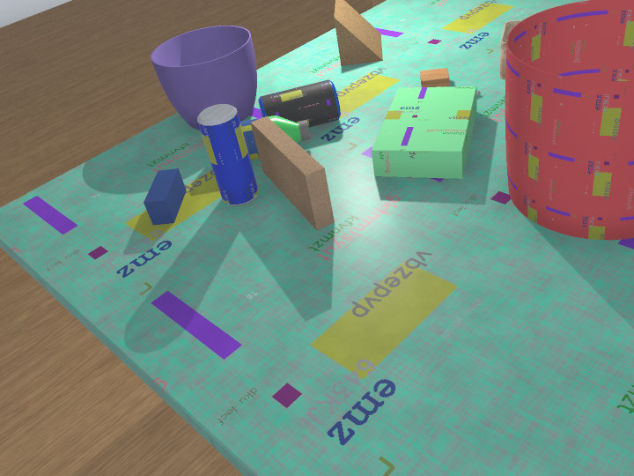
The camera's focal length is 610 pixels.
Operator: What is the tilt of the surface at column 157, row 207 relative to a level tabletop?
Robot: 90 deg
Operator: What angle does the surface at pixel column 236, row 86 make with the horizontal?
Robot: 82 deg
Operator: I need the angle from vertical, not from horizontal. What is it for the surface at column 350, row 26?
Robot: 40 deg
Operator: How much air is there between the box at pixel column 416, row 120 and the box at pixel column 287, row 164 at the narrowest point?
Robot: 4 inches
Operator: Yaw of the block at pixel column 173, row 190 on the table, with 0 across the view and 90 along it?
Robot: 87 deg
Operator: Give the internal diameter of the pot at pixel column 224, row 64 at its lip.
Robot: 7 inches
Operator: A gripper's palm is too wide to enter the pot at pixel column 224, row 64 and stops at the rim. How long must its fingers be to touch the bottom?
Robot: 5 inches
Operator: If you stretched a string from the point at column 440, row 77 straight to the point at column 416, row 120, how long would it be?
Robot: 7 inches
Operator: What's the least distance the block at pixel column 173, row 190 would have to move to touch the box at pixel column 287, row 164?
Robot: 5 inches
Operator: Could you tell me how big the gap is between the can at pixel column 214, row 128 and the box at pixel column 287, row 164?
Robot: 1 inch
